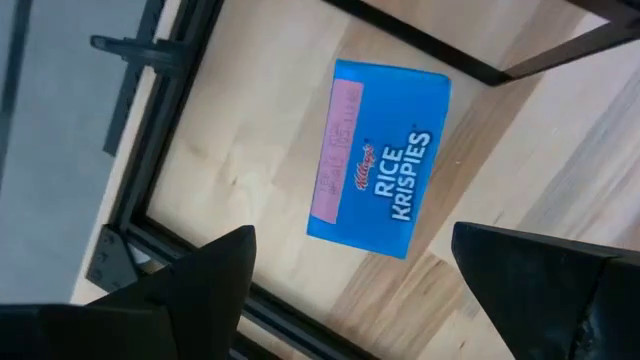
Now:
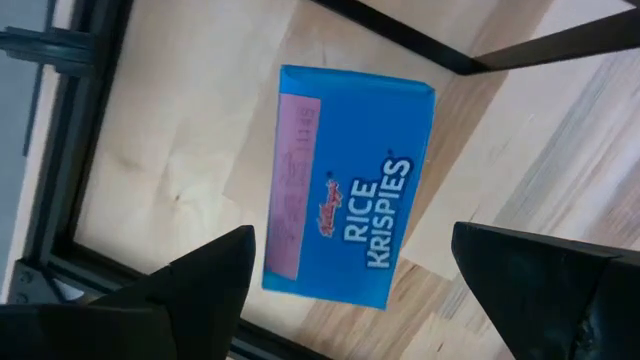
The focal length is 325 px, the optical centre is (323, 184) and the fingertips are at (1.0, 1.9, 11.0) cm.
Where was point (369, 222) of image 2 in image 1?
[395, 181]
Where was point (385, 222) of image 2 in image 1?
[408, 182]
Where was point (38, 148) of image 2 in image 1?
[131, 132]
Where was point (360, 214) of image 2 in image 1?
[388, 174]
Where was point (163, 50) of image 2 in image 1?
[236, 58]
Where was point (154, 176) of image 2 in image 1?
[217, 163]
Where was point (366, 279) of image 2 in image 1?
[389, 229]
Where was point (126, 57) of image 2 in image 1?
[206, 63]
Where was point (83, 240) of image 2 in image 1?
[153, 214]
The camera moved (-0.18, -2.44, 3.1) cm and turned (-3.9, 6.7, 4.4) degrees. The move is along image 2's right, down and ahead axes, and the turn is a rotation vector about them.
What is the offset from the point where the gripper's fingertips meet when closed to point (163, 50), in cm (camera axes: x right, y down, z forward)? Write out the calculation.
Match in image 1: (236, 58)
Lens distortion: small
Without the rotation = (236, 58) rotated by (3.9, -6.7, -4.4) degrees = (179, 35)
Parallax in x = 179 - 163 = 16 px
Pixels from centre = 179 - 323 = -144 px
Depth = (focal length × move right - pixels from centre × move ahead) / parallax = (325 × (-0.18) - (-144) × 3.1) / 16 = (-58.5 - (-446.4)) / 16 = 387.9 / 16 = 24.2 cm
Right of the camera = (x - centre x) × depth / focal length = (163 - 323) × 24.2 / 325 = -11.9 cm
Down from the camera = (y - centre y) × depth / focal length = (50 - 184) × 24.2 / 325 = -10.0 cm
From the fingertips = (right, down, depth) - fingertips = (-11.9, -10.0, 24.2) - (1.0, 1.9, 11.0) = (-12.9, -11.9, 13.2) cm
Between the fingers? no
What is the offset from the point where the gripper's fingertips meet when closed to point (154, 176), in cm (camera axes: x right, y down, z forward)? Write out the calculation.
Match in image 1: (217, 163)
Lens distortion: small
Without the rotation = (217, 163) rotated by (3.9, -6.7, -4.4) degrees = (170, 149)
Parallax in y = 149 - 176 = -27 px
Pixels from centre = 149 - 184 = -35 px
Depth = (focal length × move down - pixels from centre × move ahead) / parallax = (325 × (-2.44) - (-35) × 3.1) / (-27) = (-793 - (-108.5)) / (-27) = -684.5 / (-27) = 25.4 cm
Right of the camera = (x - centre x) × depth / focal length = (154 - 323) × 25.4 / 325 = -13.2 cm
Down from the camera = (y - centre y) × depth / focal length = (176 - 184) × 25.4 / 325 = -0.6 cm
From the fingertips = (right, down, depth) - fingertips = (-13.2, -0.6, 25.4) - (1.0, 1.9, 11.0) = (-14.2, -2.5, 14.4) cm
Between the fingers? no
